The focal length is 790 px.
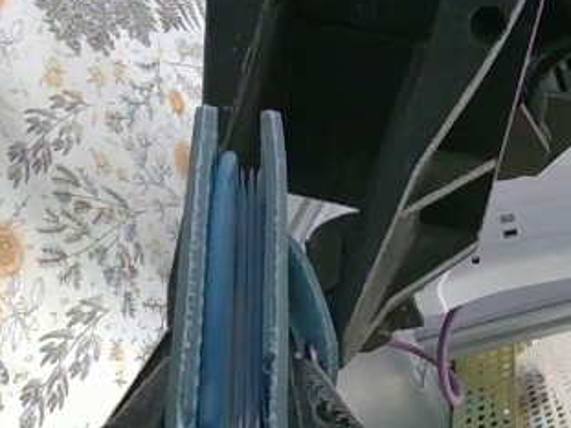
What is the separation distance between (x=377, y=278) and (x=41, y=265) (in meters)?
0.317

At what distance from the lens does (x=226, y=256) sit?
11.2cm

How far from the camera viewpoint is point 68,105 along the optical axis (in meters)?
0.517

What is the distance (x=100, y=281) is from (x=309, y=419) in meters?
0.398

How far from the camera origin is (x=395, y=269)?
7.42 inches

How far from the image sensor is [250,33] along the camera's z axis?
0.183 m

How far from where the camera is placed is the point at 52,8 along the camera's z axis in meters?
0.537

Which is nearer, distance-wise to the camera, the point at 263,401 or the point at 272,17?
the point at 263,401

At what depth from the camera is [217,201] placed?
0.119 meters

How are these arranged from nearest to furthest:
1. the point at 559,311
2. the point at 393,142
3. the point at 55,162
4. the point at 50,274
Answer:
the point at 393,142, the point at 50,274, the point at 55,162, the point at 559,311

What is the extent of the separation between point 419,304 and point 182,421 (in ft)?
1.423

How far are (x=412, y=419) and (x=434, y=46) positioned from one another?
710 mm

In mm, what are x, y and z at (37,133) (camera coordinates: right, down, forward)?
(-152, -49, 481)

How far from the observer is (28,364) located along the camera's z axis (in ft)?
1.344

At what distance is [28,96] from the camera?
1.587 feet

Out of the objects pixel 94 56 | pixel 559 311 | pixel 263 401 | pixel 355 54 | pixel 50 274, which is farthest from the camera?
pixel 559 311

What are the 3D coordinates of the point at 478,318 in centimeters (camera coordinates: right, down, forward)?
(21.3, 11.7, 88.1)

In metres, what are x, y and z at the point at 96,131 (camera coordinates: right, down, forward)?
(-0.128, -0.055, 0.531)

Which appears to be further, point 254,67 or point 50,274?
point 50,274

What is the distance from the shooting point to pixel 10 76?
47.7cm

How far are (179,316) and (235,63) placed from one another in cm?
9.3

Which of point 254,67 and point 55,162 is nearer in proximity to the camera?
point 254,67

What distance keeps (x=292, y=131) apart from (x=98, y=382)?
0.283 metres
